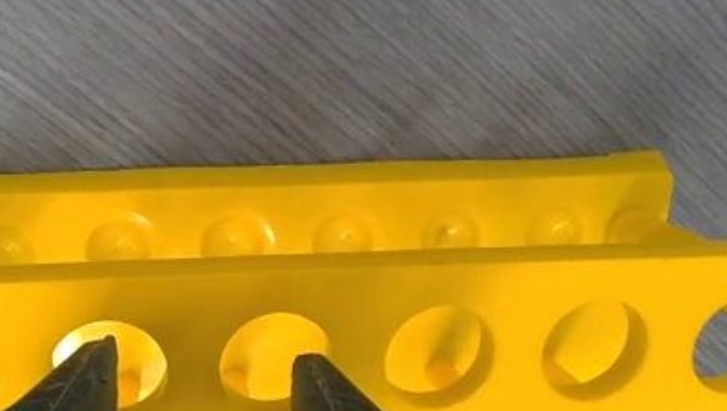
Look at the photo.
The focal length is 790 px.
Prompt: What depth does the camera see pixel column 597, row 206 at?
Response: 0.233 m

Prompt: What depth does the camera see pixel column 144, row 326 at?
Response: 0.138 m

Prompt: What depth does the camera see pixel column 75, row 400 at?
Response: 0.105 m

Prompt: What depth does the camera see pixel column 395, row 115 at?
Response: 0.238 m

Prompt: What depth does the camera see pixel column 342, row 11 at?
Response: 0.226 m

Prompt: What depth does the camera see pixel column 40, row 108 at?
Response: 0.209 m

